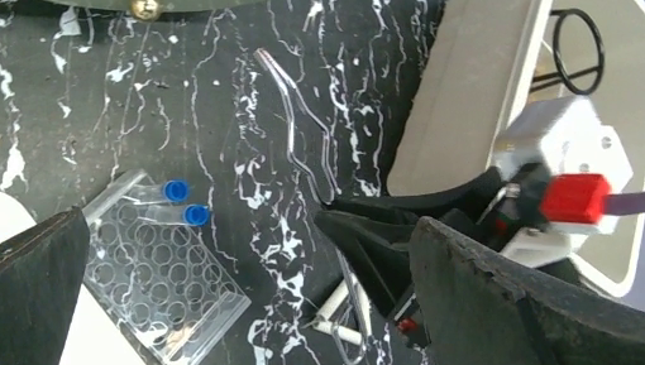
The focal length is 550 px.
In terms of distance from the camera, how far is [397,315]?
322 millimetres

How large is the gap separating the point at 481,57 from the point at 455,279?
42.6cm

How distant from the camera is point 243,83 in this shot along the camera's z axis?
45.4 centimetres

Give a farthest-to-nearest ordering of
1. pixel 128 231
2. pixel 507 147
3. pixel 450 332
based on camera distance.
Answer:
pixel 128 231
pixel 507 147
pixel 450 332

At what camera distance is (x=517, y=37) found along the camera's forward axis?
1.558 ft

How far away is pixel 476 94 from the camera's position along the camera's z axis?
1.601 ft

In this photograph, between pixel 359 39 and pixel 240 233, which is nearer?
pixel 240 233

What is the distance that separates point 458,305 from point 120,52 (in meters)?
0.346

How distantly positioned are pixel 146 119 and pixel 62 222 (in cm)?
28.8

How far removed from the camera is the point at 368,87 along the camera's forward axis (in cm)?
54.1

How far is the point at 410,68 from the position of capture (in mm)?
578

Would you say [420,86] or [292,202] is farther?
[420,86]

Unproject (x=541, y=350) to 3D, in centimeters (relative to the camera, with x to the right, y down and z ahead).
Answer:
(3.2, 2.5, 8.7)

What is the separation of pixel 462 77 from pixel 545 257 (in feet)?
1.013

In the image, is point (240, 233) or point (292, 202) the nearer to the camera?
point (240, 233)

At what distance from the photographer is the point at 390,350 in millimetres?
548

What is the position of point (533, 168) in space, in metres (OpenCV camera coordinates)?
(0.080, -0.006, 0.220)

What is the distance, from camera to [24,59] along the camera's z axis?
1.138 ft

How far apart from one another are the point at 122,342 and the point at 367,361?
9.67 inches

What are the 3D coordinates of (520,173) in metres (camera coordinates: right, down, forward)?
(0.077, -0.004, 0.225)

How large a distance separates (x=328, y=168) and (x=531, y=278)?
1.329 feet

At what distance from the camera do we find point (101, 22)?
38.1 centimetres

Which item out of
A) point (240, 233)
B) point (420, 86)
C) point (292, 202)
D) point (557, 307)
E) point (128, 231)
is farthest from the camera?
point (420, 86)
